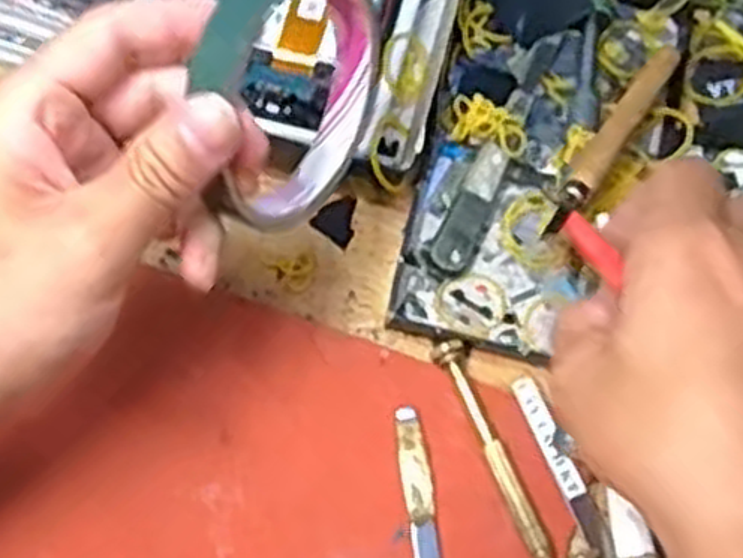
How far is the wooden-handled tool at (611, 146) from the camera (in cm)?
40.2
